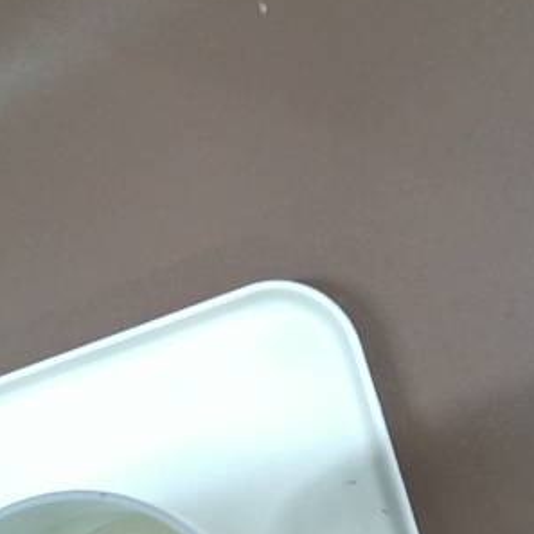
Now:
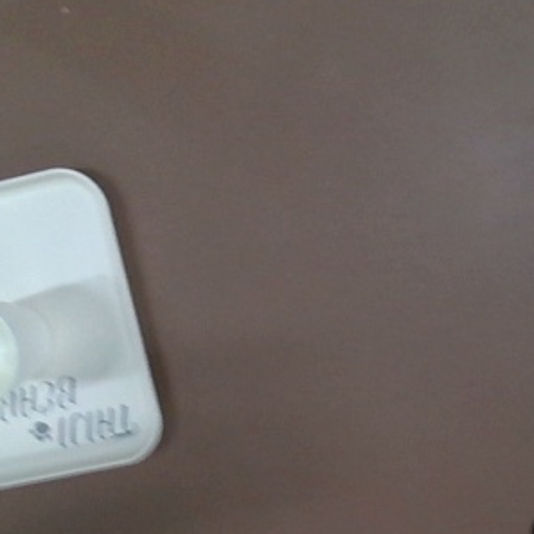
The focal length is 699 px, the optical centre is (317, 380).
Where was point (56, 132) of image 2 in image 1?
[254, 220]
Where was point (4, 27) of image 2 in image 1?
[161, 59]
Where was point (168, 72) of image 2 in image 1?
[460, 80]
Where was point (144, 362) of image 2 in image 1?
out of view
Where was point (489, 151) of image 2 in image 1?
out of view
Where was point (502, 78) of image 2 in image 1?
out of view
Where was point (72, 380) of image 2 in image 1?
out of view
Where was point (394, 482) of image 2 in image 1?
out of view
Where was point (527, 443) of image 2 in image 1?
out of view
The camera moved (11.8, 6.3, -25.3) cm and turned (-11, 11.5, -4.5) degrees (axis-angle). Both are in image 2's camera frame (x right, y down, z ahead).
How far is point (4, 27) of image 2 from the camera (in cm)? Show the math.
In image 1: (161, 59)
Lens distortion: small
Corrected for the turn = (161, 59) rotated by (11, -11.5, 4.5) degrees = (11, -174)
Disparity in y = -174 − 27 = -201 px
Pixels from centre = -174 − 380 = -554 px
Depth = (focal length × move down − pixels from centre × move ahead) ÷ disparity = (699 × 6.3 − (-554) × (-25.3)) ÷ (-201) = (4403.7 − 14016.2) ÷ (-201) = -9612.5 ÷ (-201) = 47.8 cm
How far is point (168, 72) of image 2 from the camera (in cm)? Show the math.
In image 1: (460, 80)
Lens distortion: small
Corrected for the turn = (460, 80) rotated by (11, -11.5, 4.5) degrees = (355, -77)
Disparity in x = 355 − 168 = 187 px
Pixels from centre = 355 − 317 = 38 px
Depth = (focal length × move right − pixels from centre × move ahead) ÷ disparity = (699 × 11.8 − 38 × (-25.3)) ÷ 187 = (8248.2 − (-961.4)) ÷ 187 = 9209.6 ÷ 187 = 49.2 cm
